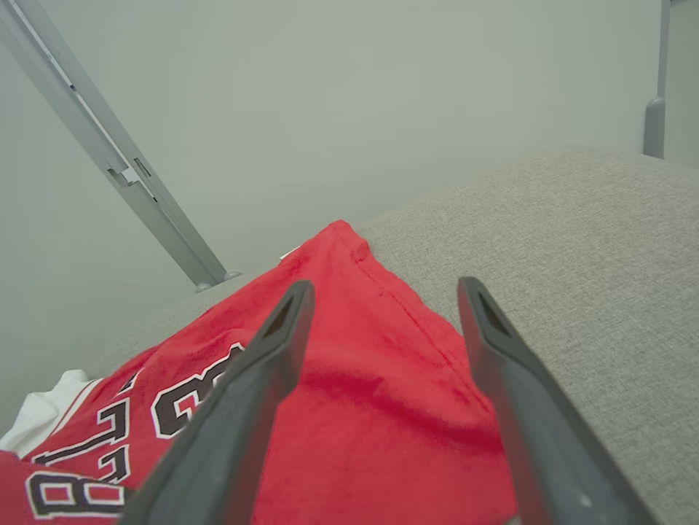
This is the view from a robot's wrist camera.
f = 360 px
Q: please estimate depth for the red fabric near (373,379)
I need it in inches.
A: 8.1 inches.
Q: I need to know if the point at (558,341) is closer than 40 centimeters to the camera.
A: Yes.
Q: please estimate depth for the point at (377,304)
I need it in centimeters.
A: 26.8 centimeters.
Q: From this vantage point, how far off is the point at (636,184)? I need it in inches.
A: 11.2 inches.
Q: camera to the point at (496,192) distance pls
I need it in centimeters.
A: 36.3 centimeters.
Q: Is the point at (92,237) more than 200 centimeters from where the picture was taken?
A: No.
